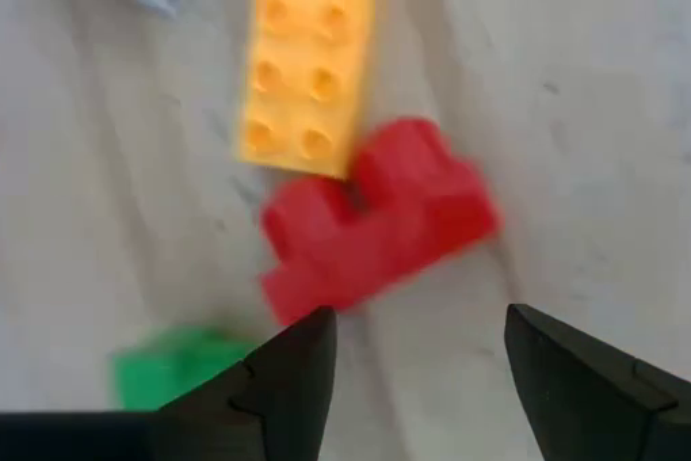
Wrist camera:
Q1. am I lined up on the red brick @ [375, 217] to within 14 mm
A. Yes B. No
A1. B

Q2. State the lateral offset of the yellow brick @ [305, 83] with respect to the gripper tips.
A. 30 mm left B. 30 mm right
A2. A

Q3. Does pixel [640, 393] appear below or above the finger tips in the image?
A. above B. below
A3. B

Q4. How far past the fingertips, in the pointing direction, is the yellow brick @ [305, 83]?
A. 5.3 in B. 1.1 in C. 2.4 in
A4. B

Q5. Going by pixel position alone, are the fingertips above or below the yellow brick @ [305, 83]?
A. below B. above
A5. A

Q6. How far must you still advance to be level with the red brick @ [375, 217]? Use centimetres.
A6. 1.7 cm

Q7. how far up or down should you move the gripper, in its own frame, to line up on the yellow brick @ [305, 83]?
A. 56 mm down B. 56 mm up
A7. B

